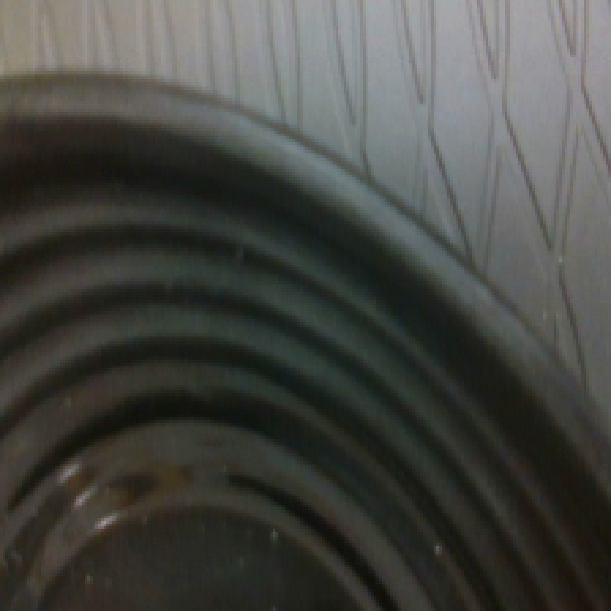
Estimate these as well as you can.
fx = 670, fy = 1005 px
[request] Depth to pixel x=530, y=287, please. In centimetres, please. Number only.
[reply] 9.2
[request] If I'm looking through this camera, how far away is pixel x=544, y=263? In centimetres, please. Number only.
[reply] 9.2
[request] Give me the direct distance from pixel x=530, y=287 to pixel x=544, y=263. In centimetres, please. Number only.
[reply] 0.3
